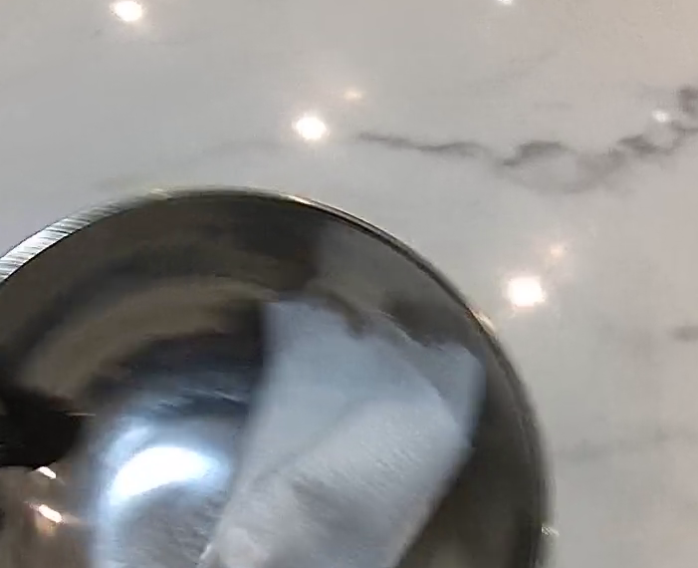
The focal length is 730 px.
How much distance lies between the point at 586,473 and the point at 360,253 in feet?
0.38

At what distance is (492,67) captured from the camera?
283mm

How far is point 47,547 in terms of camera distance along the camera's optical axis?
139 millimetres

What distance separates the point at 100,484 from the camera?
0.14 metres

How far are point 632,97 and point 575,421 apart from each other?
148 millimetres

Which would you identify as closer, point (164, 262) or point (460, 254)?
point (164, 262)

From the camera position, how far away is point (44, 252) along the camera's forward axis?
0.443ft

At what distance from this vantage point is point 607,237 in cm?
25.5

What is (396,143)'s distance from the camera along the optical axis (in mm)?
257

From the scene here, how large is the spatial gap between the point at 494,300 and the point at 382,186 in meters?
0.05

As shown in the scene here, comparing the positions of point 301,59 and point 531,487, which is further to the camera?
point 301,59

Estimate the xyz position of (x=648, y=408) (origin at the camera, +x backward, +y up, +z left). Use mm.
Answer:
(-228, -36, -99)

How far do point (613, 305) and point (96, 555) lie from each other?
0.598ft

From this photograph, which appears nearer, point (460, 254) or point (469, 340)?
point (469, 340)

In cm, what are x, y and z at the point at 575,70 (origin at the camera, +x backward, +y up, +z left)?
(-29.1, 9.0, -9.4)

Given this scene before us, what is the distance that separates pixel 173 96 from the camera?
0.25m

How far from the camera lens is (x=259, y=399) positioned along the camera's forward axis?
0.468ft

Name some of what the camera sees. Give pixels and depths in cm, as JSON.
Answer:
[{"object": "white cloth", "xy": [348, 450], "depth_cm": 13.4}, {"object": "steel bowl", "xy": [487, 460], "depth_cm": 13.5}]
